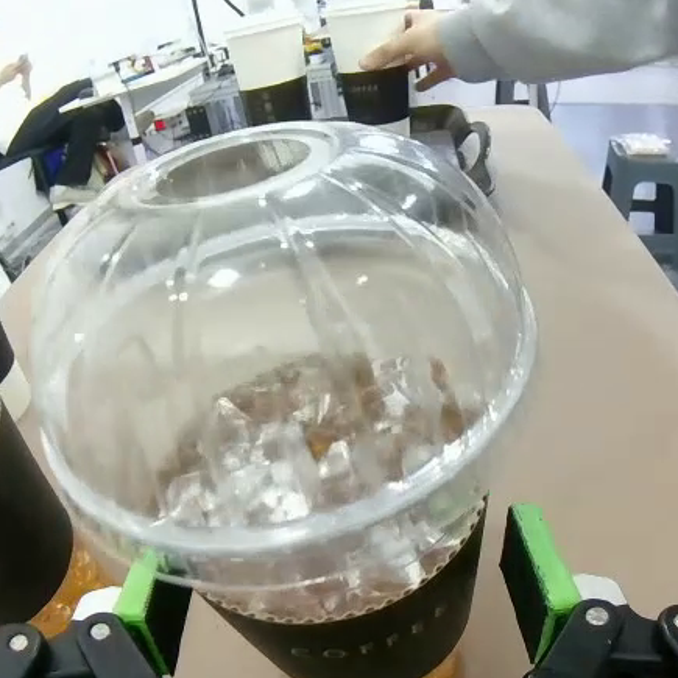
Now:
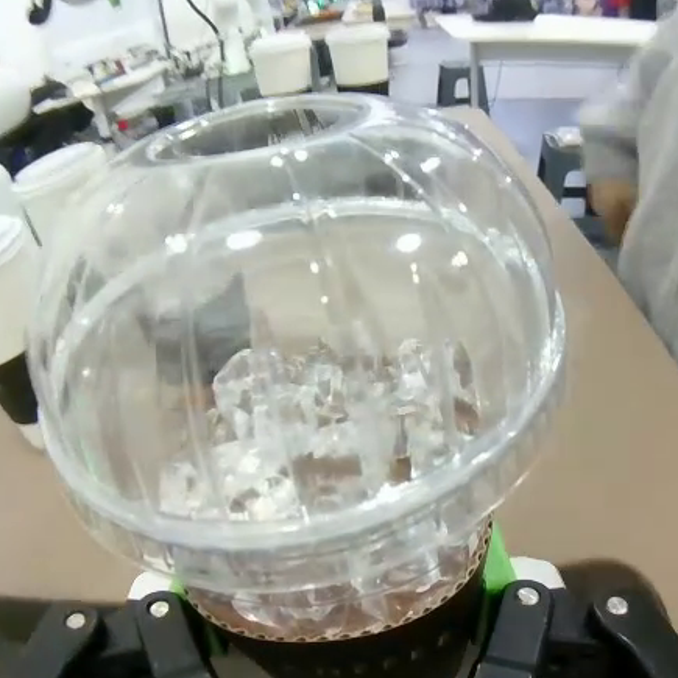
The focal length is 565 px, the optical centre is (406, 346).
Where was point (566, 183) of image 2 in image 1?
[635, 195]
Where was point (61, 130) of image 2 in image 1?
[95, 129]
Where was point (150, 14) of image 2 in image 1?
[183, 8]
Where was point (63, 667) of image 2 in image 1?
on the gripper
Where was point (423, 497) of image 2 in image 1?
moved
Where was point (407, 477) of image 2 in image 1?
moved
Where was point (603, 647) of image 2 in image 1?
on the gripper
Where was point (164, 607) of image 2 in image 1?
on the gripper
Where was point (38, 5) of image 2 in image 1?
out of view
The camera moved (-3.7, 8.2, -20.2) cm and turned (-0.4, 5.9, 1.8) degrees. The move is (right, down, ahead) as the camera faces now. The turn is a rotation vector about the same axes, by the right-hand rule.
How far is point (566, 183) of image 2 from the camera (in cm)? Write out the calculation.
Match in image 1: (635, 195)
Lens distortion: too large to triangulate
Depth by eye ~ 232.0 cm
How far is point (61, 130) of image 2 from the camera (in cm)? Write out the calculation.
Match in image 1: (95, 129)
Lens distortion: too large to triangulate
Depth by eye ~ 231.4 cm
